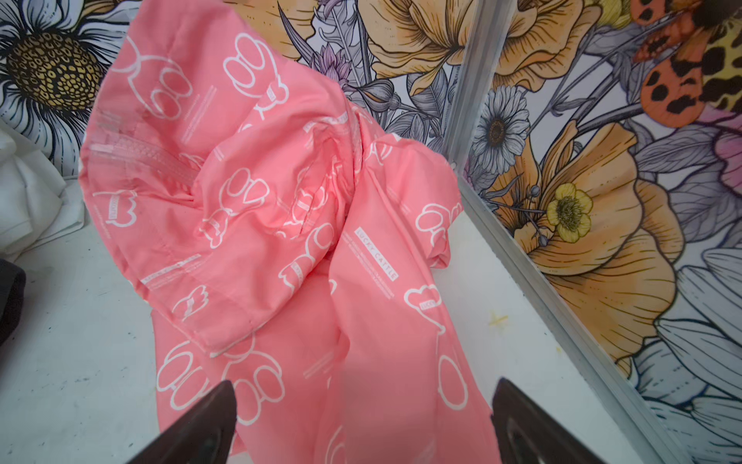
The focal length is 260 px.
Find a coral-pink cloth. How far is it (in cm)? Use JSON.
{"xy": [274, 216], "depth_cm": 20.7}
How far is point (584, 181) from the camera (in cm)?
28.7
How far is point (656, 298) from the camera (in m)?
0.237
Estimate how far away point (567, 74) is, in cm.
29.0
